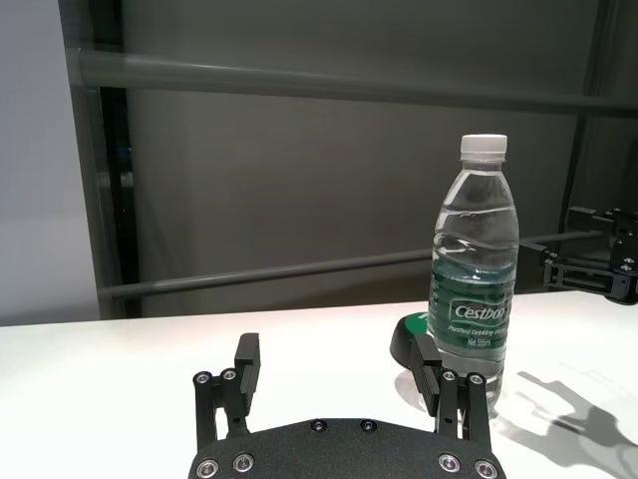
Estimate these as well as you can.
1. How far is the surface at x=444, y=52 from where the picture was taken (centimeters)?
The surface at x=444, y=52 sits about 96.5 centimeters away.
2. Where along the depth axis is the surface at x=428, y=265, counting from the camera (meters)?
Looks like 1.131 meters.
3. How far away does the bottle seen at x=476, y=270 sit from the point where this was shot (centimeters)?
The camera is 28.3 centimeters from the bottle seen at x=476, y=270.
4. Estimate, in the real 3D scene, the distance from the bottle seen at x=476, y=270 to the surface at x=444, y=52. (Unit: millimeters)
Around 863 millimeters, point to point.
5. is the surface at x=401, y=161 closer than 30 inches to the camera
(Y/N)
N
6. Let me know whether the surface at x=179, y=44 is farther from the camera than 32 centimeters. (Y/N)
Y
